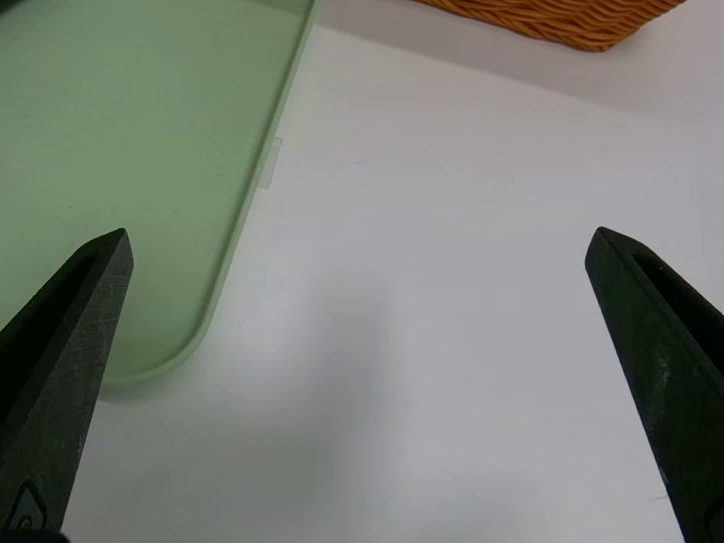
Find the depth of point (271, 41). 318 millimetres
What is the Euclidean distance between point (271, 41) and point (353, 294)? 153 millimetres
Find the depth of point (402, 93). 323 millimetres
